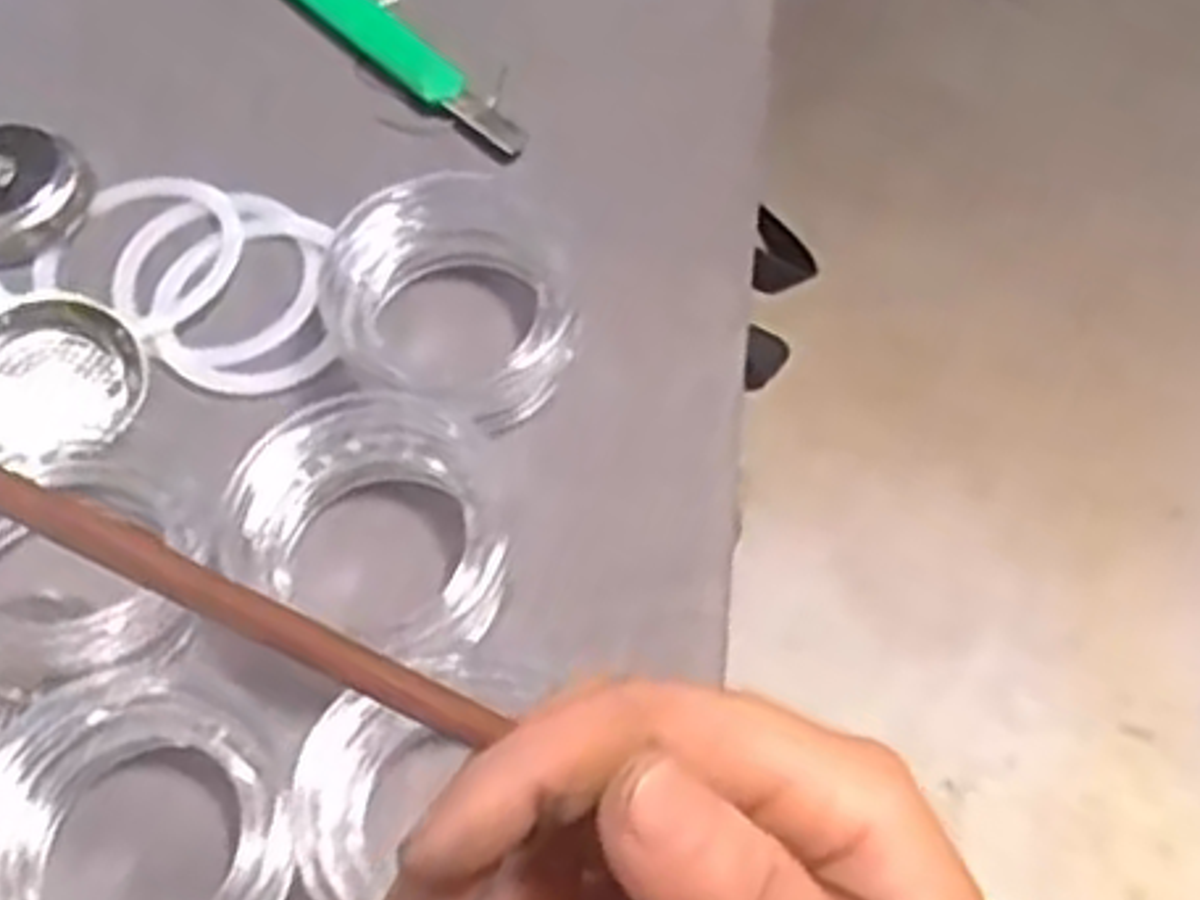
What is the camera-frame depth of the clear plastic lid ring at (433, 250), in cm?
41.0
